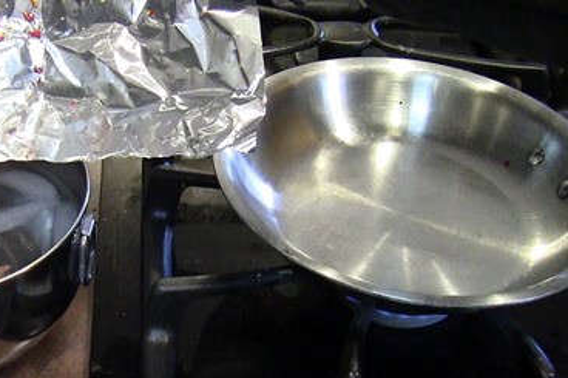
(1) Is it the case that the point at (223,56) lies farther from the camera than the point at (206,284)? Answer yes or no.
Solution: Yes.
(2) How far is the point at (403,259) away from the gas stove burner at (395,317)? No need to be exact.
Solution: 49 mm.
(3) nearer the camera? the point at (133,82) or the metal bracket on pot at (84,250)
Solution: The metal bracket on pot at (84,250).
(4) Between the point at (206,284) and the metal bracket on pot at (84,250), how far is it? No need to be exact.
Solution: 77 mm.
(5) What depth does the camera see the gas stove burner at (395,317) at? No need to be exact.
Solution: 735 mm.
